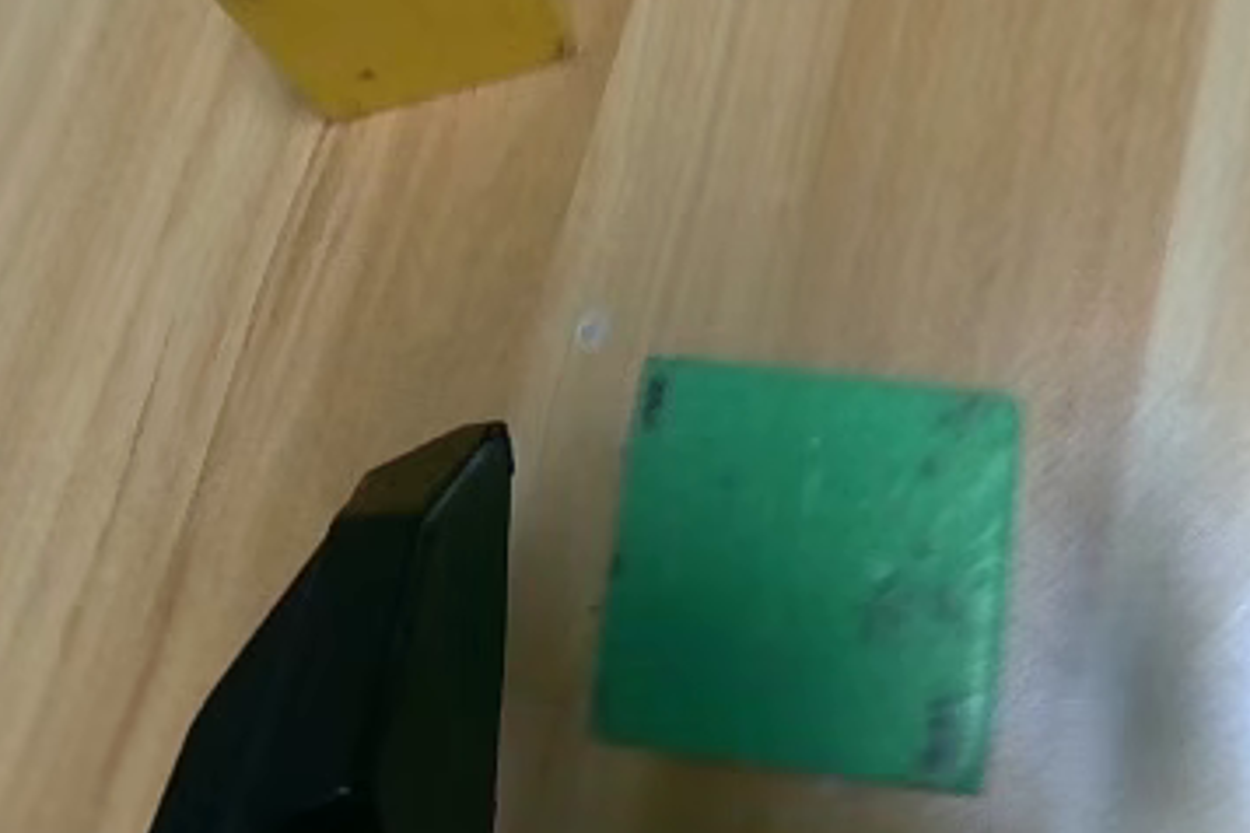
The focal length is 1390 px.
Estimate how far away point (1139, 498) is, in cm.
17.1
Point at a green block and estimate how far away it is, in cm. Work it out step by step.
Pixel: (814, 530)
Edges: (618, 549), (1008, 596)
Apparent span = √((1008 − 618)² + (596 − 549)²) = 393 px
True span ≈ 4.8 cm
Distance = focal length × true span / apparent span = 1390 × 4.8 / 393 = 17.0 cm
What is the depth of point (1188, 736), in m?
0.163
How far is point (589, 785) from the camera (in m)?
0.168
